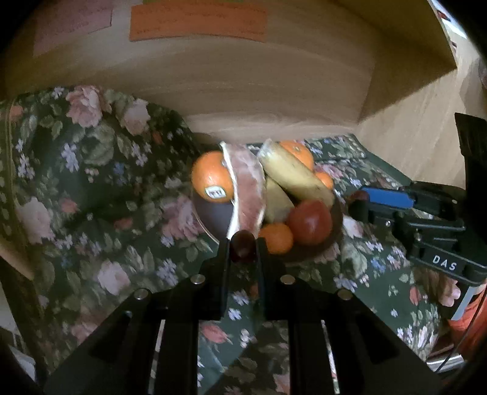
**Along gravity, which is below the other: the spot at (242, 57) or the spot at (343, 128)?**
the spot at (343, 128)

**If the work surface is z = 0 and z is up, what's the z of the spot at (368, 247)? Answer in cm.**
0.0 centimeters

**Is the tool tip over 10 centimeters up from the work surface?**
nope

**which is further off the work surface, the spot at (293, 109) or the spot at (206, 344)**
the spot at (293, 109)

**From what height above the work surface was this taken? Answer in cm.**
16.7 centimeters

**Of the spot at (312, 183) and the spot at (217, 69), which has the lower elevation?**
the spot at (312, 183)

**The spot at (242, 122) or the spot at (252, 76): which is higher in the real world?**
the spot at (252, 76)

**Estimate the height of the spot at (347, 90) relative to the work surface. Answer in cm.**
13.8 centimeters

